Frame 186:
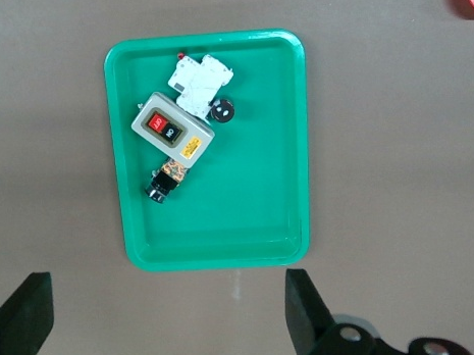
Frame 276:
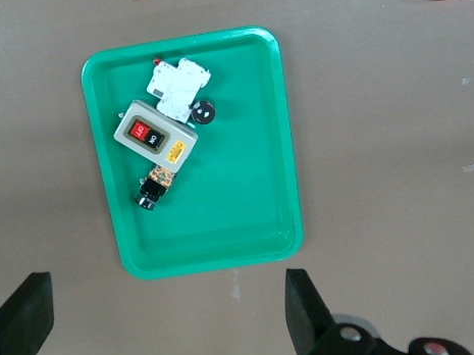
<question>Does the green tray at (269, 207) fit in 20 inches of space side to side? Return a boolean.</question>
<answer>True</answer>
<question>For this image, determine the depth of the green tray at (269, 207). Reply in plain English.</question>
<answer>Somewhere near 22.8 inches.</answer>
